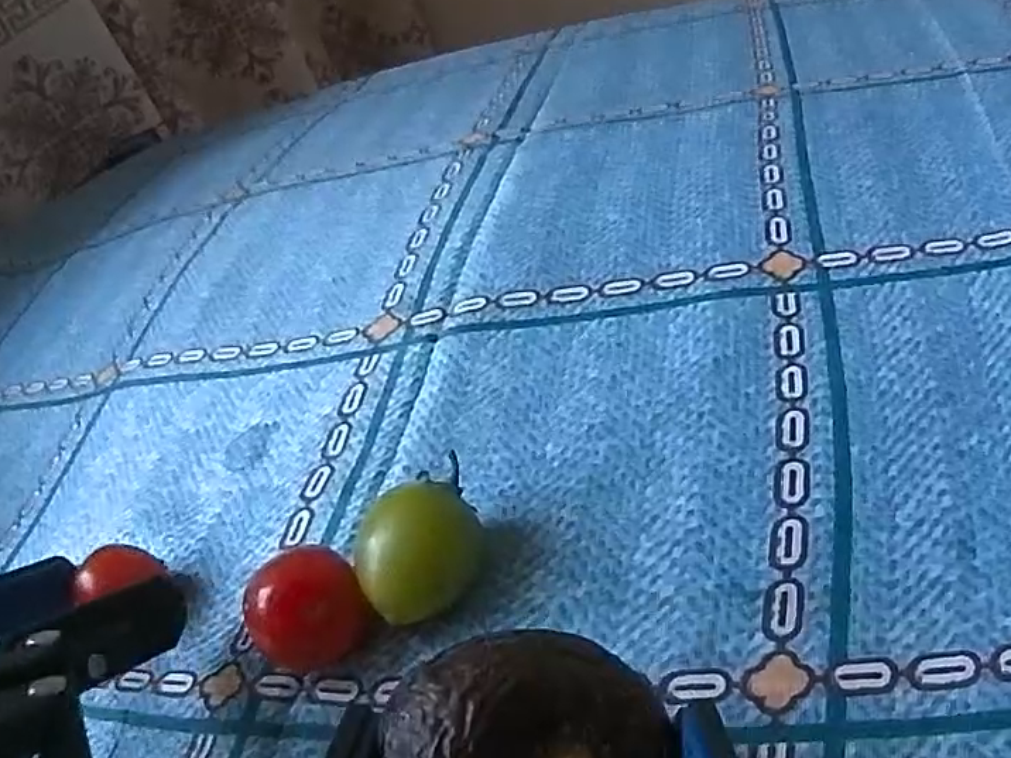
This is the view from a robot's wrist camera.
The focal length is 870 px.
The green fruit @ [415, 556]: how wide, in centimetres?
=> About 2.9 cm.
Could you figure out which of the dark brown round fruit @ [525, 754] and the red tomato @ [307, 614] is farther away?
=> The red tomato.
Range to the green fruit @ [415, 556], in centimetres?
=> About 17.9 cm.
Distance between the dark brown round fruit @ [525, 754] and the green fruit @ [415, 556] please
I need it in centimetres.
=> About 8.0 cm.
